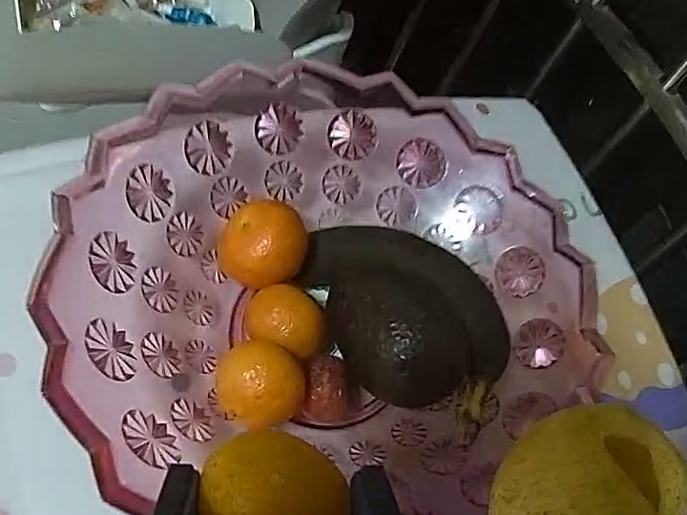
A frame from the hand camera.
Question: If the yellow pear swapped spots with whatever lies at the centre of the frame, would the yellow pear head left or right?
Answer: Left

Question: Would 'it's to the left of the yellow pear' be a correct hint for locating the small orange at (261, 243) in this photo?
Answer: Yes

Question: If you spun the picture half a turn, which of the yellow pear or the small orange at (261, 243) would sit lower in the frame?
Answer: The small orange

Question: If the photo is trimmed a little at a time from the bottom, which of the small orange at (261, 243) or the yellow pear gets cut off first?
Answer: The yellow pear

